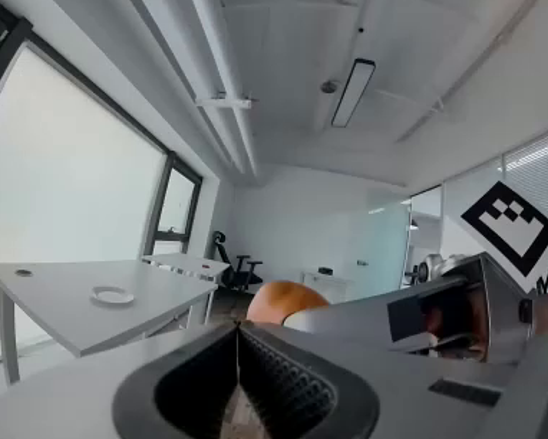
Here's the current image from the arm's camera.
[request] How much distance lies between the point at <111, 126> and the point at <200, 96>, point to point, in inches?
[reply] That's roughly 26.5 inches.
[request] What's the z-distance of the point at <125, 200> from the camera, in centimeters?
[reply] Close to 148.8 centimeters.
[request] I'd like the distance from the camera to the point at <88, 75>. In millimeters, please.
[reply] It's roughly 796 millimeters from the lens.
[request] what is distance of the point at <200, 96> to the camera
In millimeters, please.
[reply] Roughly 1341 millimeters.
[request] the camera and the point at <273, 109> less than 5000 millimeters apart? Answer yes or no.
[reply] Yes.
